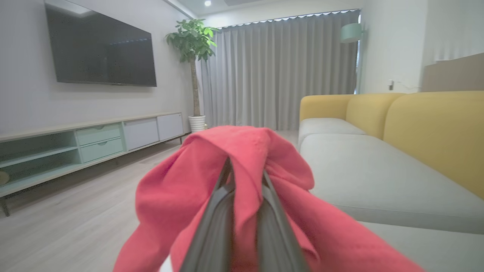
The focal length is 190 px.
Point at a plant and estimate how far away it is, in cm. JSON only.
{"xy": [190, 40], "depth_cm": 306.5}
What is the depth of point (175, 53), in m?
3.164
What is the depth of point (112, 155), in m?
1.807
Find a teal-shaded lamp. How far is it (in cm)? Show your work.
Location: (352, 31)
Edge pixels: (341, 34), (362, 31)
Span in pixels = √((362 - 341)² + (34 - 31)²) = 21 px
Actual span ≈ 29.0 cm
Distance = focal length × actual span / span in pixels = 190 × 29.0 / 21 = 262.4 cm
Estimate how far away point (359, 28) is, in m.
2.623
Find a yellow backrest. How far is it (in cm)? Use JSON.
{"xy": [434, 125], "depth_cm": 86.4}
